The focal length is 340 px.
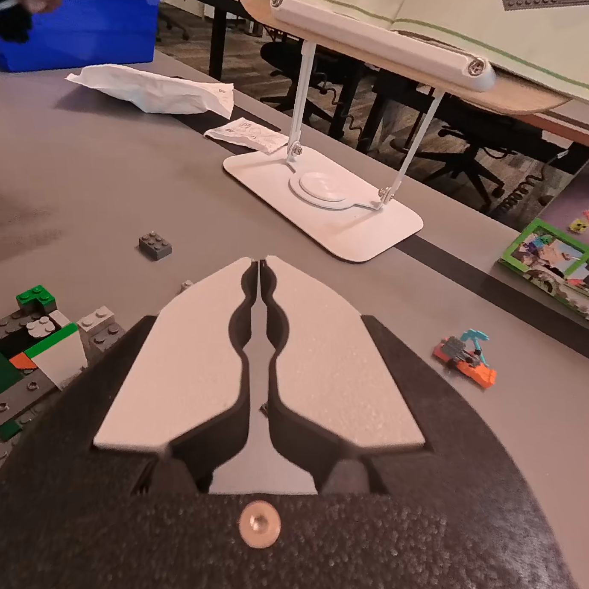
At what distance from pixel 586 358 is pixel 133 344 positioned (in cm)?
40.1

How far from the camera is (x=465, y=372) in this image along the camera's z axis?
283 mm

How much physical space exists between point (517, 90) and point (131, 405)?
34.5 cm

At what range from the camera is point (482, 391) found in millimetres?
283

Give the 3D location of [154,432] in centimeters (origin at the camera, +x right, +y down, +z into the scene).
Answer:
(-2.7, 2.7, 6.4)

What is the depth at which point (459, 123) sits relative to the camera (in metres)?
1.56

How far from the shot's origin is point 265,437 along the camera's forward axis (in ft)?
0.69

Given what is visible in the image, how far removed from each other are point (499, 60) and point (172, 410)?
333 millimetres

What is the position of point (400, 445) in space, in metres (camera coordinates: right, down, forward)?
(0.019, 0.028, 0.067)

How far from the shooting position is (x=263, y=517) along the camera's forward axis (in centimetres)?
5.3

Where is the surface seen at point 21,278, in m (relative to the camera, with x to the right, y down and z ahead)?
(-0.203, -0.011, 0.233)

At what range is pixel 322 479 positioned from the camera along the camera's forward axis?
0.244 feet

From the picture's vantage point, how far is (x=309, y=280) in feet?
0.37

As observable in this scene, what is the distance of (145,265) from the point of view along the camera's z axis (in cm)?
27.5

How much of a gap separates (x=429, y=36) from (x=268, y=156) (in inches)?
9.22

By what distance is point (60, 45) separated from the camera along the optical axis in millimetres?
488

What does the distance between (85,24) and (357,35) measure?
48.1cm

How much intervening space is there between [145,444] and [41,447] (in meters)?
0.02
